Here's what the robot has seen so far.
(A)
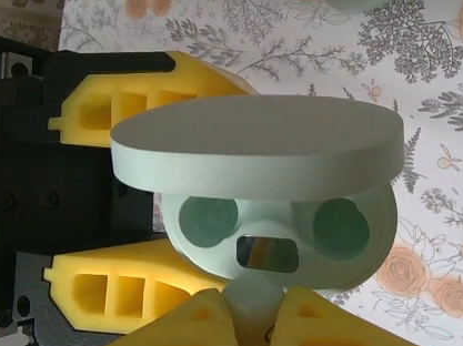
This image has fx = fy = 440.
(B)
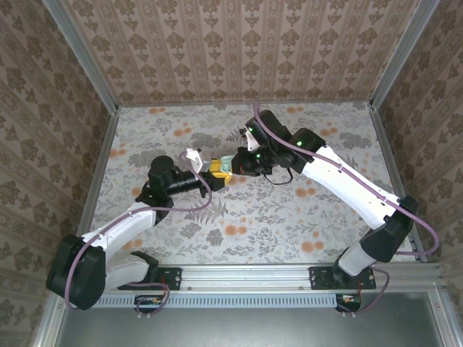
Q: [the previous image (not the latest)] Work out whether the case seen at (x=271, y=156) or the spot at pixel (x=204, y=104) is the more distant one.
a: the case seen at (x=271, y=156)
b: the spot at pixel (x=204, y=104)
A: b
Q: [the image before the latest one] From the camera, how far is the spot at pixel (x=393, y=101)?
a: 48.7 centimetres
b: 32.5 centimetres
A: b
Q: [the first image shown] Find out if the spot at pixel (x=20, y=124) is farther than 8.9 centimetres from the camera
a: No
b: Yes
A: b
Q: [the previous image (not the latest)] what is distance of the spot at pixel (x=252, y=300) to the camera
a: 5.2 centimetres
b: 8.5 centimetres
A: b
